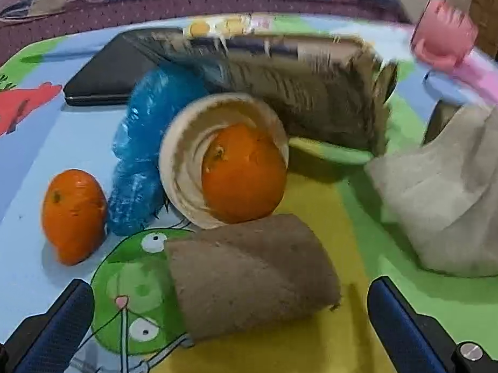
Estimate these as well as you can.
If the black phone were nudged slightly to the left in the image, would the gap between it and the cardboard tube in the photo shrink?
no
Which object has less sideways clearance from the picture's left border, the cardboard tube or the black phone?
the black phone
